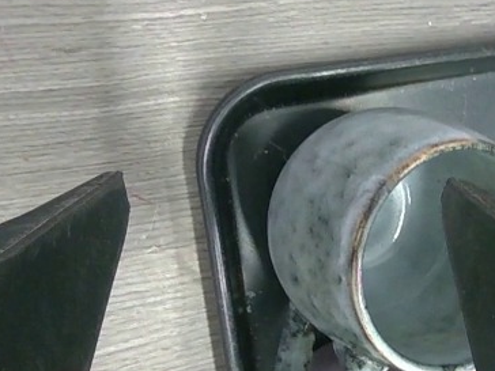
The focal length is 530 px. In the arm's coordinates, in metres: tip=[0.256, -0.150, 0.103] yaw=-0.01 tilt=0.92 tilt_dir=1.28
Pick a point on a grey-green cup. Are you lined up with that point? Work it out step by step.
Grey-green cup: at (359, 253)
Spot straight below the gripper: (220, 163)
Offset right in the picture ≈ 0.024 m
Offset up in the picture ≈ -0.022 m
Picture right, in the arm's axes = (cos(yaw), sin(yaw)) = (cos(-0.01), sin(-0.01)) = (1.000, -0.010)
Picture up, in the arm's axes = (-sin(yaw), cos(yaw)) = (0.010, 1.000)
Move = offset right × picture right + offset up × picture up = 0.024 × (1.000, -0.010) + (-0.022) × (0.010, 1.000) = (0.024, -0.022) m
New position = tip + move = (0.256, -0.150) + (0.024, -0.022) = (0.280, -0.172) m
Length of the move = √(0.024² + (-0.022)²) = 0.033 m
Lined up (within 0.02 m)? 0.033 ≥ 0.02, so no
